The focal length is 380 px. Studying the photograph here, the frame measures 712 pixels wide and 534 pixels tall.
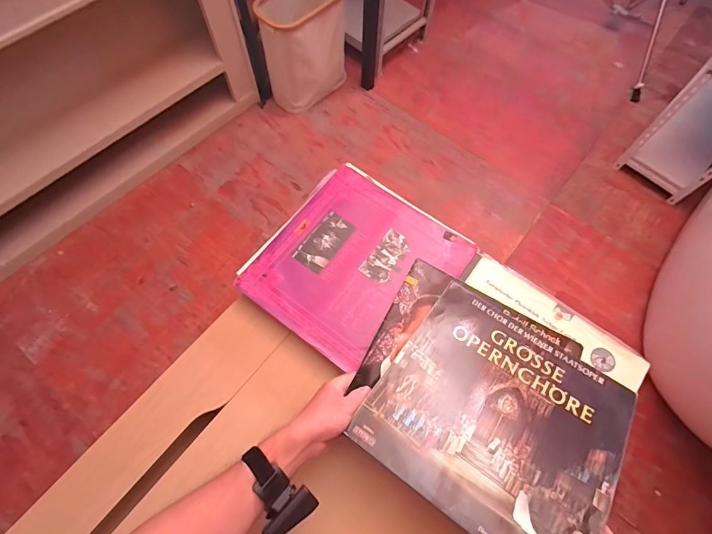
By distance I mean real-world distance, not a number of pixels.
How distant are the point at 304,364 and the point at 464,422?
276mm

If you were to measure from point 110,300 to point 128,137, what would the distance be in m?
0.653

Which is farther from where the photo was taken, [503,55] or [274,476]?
[503,55]

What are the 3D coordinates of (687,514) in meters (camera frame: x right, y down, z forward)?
(1.077, 0.803, 1.243)

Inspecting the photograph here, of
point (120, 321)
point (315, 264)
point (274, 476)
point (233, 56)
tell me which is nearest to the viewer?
point (274, 476)

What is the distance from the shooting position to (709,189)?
1518 millimetres

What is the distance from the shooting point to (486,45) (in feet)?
7.009

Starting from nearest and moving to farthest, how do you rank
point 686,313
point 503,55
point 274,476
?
1. point 274,476
2. point 686,313
3. point 503,55

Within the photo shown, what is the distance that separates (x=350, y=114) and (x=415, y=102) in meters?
0.333

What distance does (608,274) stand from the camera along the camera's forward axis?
1.513 m

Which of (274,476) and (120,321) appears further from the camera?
(120,321)

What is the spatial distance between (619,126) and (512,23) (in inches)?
35.47

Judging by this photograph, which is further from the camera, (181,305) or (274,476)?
(181,305)

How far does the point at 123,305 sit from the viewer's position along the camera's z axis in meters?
1.475

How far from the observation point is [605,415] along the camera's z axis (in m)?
0.549

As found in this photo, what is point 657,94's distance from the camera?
1908 millimetres

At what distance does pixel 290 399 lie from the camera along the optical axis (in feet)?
2.118

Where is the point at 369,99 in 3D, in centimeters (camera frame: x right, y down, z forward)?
(6.8, -84.5, 192.7)

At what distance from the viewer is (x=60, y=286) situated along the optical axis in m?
1.460

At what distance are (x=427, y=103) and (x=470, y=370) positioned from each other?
5.446 ft

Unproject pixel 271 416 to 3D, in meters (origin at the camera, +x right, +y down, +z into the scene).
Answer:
(-0.140, 0.247, 0.633)

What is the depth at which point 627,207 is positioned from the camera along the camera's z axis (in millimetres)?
1668

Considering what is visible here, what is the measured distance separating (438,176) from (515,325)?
119.3cm
